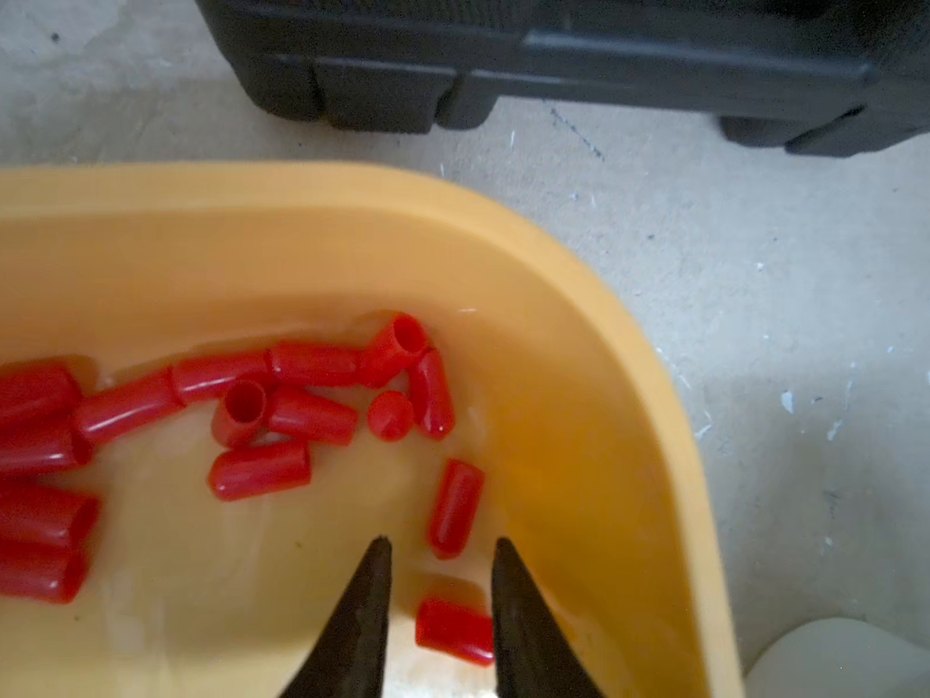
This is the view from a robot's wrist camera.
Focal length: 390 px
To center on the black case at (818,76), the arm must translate right.
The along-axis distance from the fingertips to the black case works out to six centimetres.
